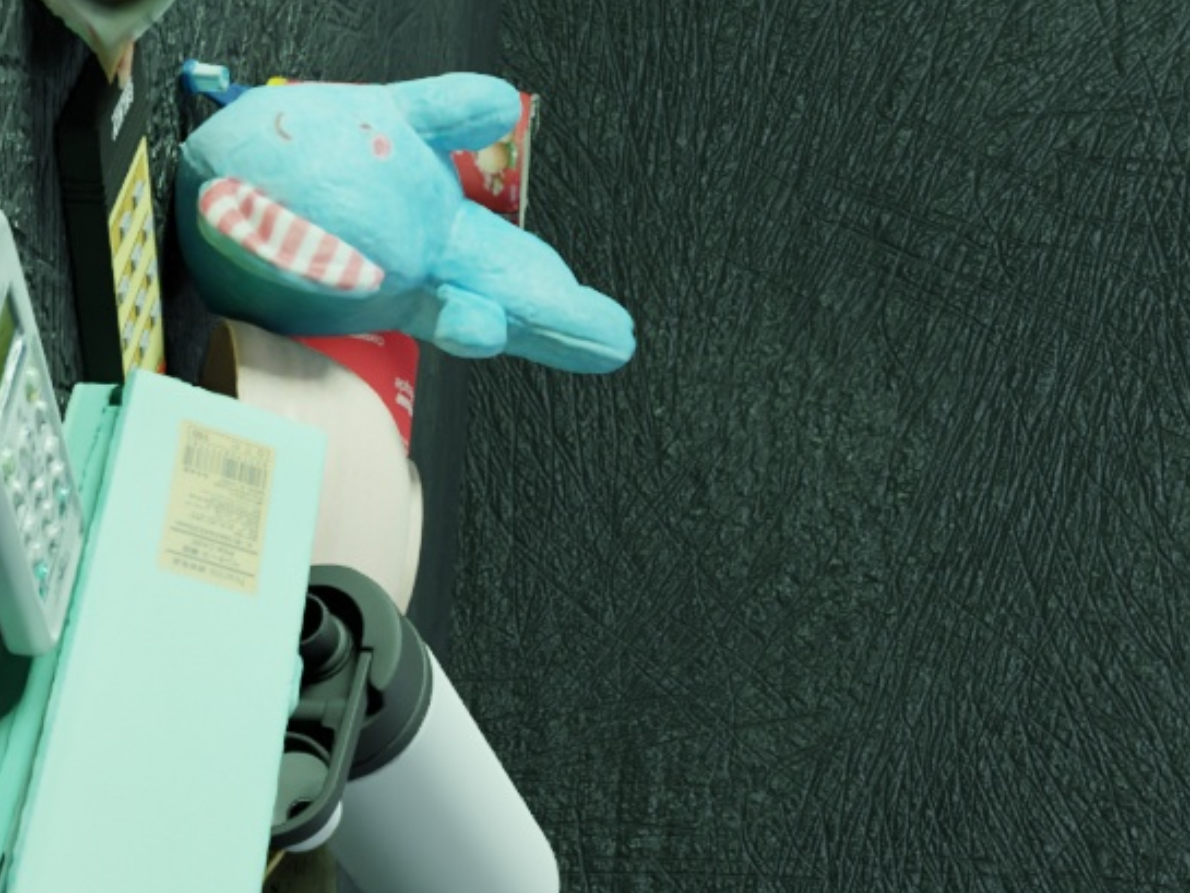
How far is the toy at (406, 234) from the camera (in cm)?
72.9
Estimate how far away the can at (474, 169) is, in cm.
90.3
